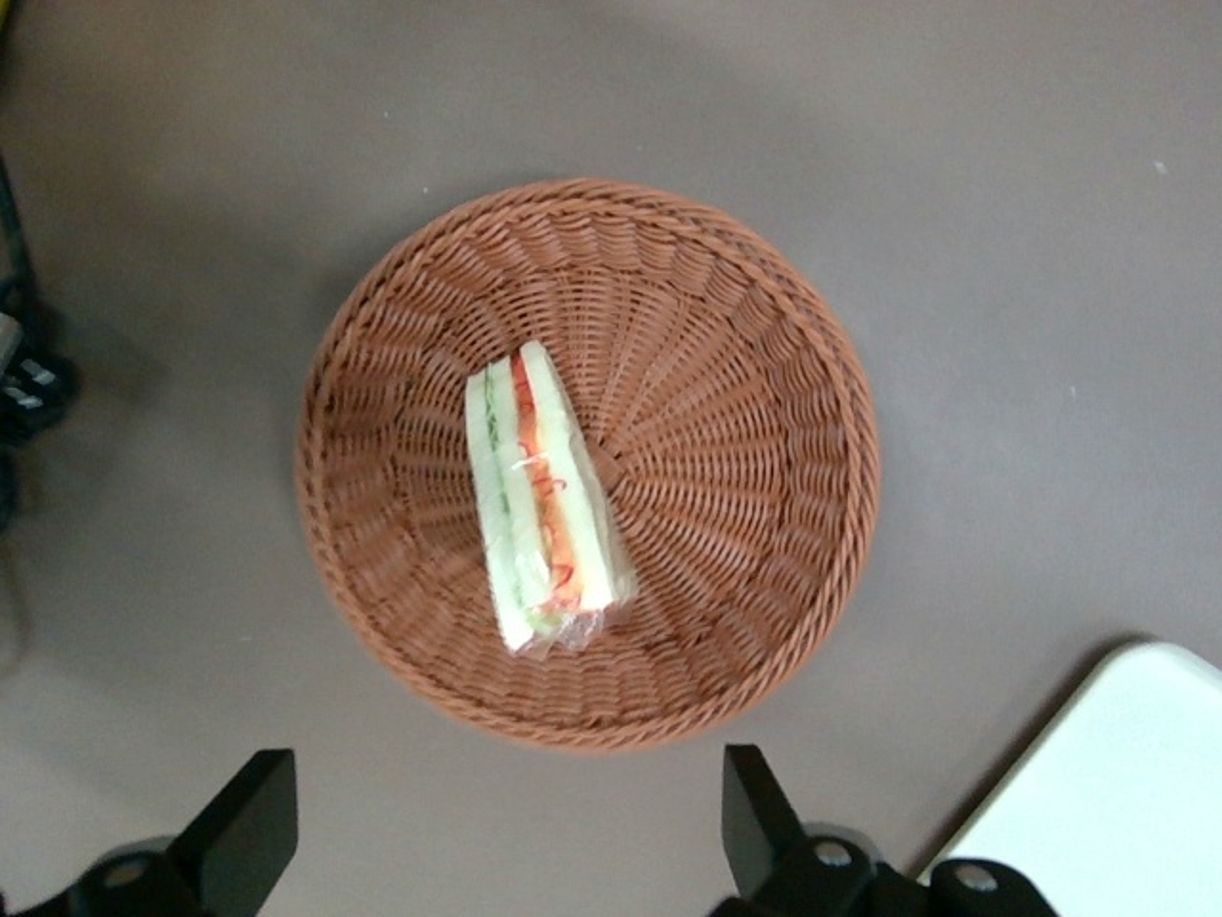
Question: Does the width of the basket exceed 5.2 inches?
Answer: yep

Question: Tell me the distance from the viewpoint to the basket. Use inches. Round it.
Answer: about 16 inches

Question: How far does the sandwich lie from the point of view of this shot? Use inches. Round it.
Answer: about 13 inches

